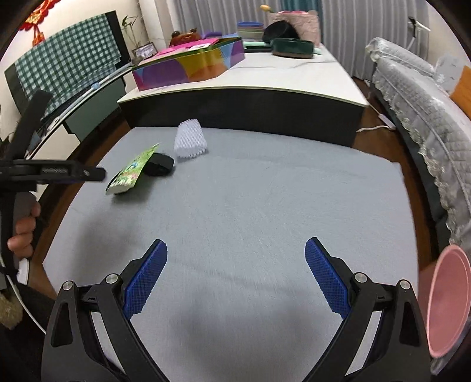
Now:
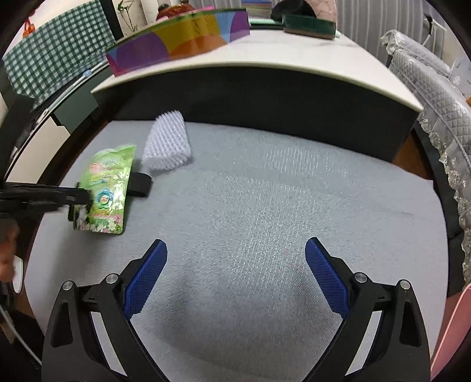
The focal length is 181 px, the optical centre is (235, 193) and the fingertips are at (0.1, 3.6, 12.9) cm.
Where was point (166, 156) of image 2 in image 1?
[191, 147]
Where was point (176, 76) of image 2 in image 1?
[193, 93]
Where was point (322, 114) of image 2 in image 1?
[300, 118]
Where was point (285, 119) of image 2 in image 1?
[274, 123]
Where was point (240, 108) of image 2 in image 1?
[240, 117]
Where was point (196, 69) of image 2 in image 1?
[208, 90]
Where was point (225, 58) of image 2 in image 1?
[228, 82]
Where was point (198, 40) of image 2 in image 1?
[209, 67]
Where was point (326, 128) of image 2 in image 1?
[305, 128]
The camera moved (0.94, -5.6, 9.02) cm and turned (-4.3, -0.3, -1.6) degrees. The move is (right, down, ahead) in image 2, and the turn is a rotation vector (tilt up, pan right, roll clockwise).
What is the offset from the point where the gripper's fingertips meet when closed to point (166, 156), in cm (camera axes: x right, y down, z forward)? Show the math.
Match in image 1: (191, 147)
Lens distortion: small
Without the rotation = (191, 147) rotated by (4.3, 0.3, 1.6) degrees = (193, 131)
Parallax in x = 193 - 166 = 27 px
Pixels from centre = 193 - 235 = -42 px
Depth = (focal length * move right - pixels from centre * move ahead) / parallax = (181 * 0.94 - (-42) * 9.02) / 27 = (170.14 - (-378.84)) / 27 = 548.98 / 27 = 20.3 cm
Right of the camera: about -8.2 cm
Down from the camera: about -4.4 cm
From the fingertips = (right, down, depth) - fingertips = (-8.2, -4.4, 20.3) - (0.1, 3.6, 12.9) = (-8.3, -8.0, 7.4) cm
Between the fingers? no
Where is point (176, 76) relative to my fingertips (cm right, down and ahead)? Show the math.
Match in image 1: (193, 93)
Lens distortion: too large to triangulate
Depth: about 19.8 cm
Right of the camera: about -8.0 cm
Down from the camera: about -15.9 cm
From the fingertips = (right, down, depth) - fingertips = (-8.0, -15.9, 19.8) - (0.1, 3.6, 12.9) = (-8.1, -19.5, 6.9) cm
Between the fingers? no
